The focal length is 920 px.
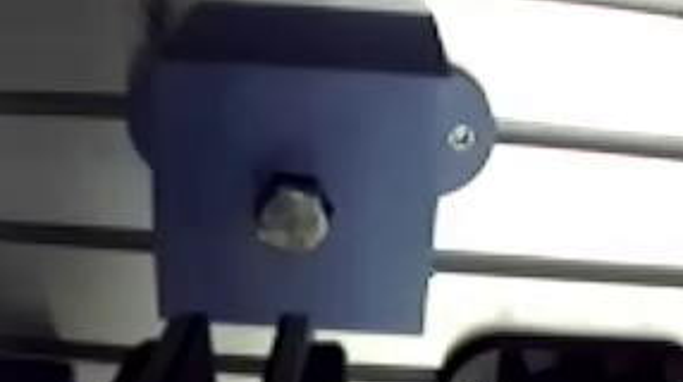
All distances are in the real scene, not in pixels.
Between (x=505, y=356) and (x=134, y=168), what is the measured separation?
0.148 m

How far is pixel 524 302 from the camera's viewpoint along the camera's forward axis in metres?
0.326

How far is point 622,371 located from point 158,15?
20.8cm

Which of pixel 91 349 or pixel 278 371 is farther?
pixel 91 349

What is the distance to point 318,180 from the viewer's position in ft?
0.762

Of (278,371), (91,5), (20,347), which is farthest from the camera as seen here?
(20,347)

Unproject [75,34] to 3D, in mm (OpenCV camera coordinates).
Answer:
(-88, -52, 291)

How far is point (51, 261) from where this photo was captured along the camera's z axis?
0.327 m

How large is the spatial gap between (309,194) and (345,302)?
3.6 centimetres

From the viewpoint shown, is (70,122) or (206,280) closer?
(206,280)

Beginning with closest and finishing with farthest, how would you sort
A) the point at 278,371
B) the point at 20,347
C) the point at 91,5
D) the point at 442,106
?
1. the point at 278,371
2. the point at 442,106
3. the point at 91,5
4. the point at 20,347

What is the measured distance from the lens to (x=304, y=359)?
0.520 feet

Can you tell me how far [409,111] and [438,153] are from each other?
0.013m

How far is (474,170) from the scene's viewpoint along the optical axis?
29.5 centimetres

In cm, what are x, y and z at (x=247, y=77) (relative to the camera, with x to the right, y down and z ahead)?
(-2.3, -2.8, 22.2)

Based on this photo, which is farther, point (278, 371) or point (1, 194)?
point (1, 194)

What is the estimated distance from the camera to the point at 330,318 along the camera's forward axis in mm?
248

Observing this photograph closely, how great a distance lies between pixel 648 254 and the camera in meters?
0.315

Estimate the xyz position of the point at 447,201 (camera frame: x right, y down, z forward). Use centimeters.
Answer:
(3.6, 0.4, 31.0)

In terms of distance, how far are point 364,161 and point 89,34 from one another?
4.56 inches

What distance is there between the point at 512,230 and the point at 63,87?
0.161 m

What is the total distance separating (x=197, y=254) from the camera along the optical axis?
0.794ft

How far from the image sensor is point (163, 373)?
147 millimetres
